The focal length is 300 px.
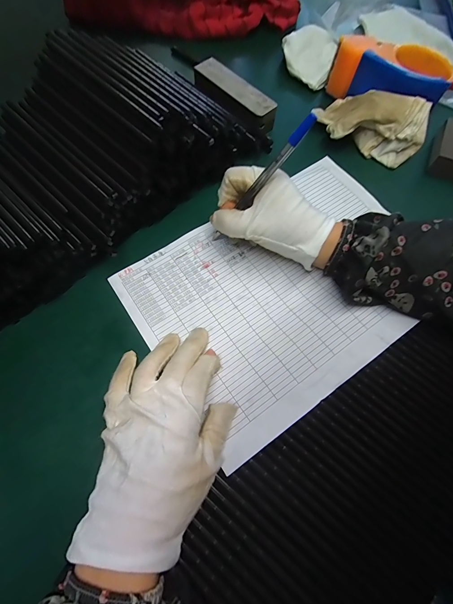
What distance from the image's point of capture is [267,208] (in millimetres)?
252

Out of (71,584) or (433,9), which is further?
(433,9)

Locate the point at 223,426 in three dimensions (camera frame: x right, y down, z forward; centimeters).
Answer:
(-0.2, 9.4, 22.3)

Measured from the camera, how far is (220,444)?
0.706 feet

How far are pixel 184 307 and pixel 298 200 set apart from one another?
0.464ft

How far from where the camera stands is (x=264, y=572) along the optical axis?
20.5 cm

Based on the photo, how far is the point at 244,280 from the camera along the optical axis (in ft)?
0.966

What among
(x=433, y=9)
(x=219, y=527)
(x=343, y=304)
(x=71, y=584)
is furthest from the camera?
(x=433, y=9)

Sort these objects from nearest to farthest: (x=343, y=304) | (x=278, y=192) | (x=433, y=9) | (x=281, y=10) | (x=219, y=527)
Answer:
1. (x=219, y=527)
2. (x=278, y=192)
3. (x=343, y=304)
4. (x=281, y=10)
5. (x=433, y=9)

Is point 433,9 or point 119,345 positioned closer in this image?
point 119,345

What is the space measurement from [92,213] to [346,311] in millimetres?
251

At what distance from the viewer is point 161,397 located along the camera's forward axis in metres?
0.214

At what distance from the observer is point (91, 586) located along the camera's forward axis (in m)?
0.156

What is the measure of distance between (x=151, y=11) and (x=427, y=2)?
0.460m

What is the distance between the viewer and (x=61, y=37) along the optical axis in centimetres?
29.8

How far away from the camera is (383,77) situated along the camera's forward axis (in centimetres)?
34.9

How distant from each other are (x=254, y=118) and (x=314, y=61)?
0.528 feet

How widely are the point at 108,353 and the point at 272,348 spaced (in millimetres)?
148

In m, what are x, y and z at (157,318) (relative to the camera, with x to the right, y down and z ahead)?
(-0.065, 0.016, 0.278)

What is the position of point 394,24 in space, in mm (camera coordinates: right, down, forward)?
(262, -434, 461)

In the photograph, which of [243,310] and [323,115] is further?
[323,115]

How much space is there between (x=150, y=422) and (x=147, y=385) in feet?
0.098

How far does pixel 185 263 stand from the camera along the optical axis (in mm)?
301
